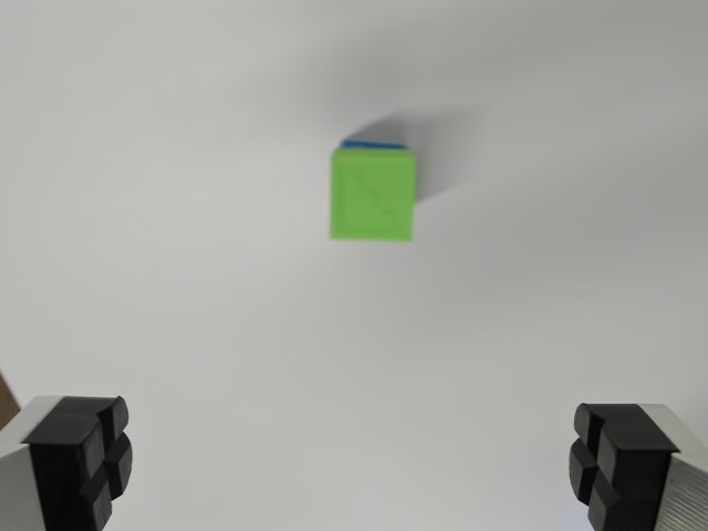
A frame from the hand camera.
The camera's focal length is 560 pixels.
Give the depth of the point at (514, 322) relative to the camera. (in centimeters) A rough figure will do.
50

Which one is less deep in the scene, the point at (539, 487) or the point at (465, 201)?
point at (465, 201)

How far from the point at (613, 311) is the point at (539, 487)? (in centimeters) A rough figure will do.
19

Find out if the point at (152, 295) is farther than 20 centimetres from the camera
Write 1 for yes and 0 for no.
1

i need the depth for the point at (99, 229)
(in centimeters) A rough figure will do.
48

How much distance separates the camera from the point at (613, 311)? (in centimeters) A rough figure will do.
49

Depth reading at the point at (60, 189)? (in centimeters) A rough figure will do.
47

